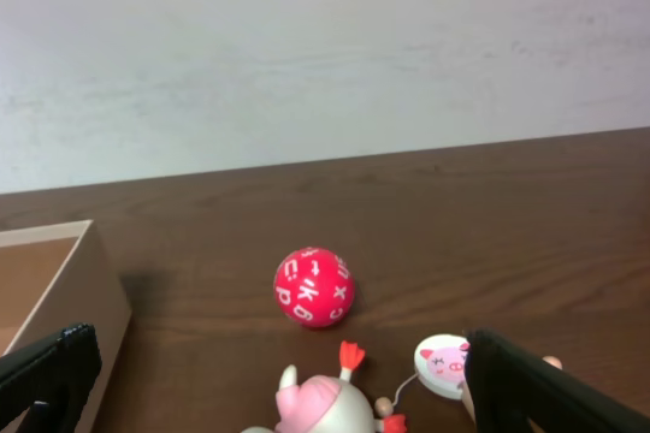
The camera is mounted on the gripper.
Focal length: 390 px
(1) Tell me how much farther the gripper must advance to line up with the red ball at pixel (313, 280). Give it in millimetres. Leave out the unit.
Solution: 167
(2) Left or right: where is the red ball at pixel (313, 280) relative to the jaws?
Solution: right
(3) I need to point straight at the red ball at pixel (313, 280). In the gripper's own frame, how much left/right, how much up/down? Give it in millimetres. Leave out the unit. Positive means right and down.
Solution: (25, 90)
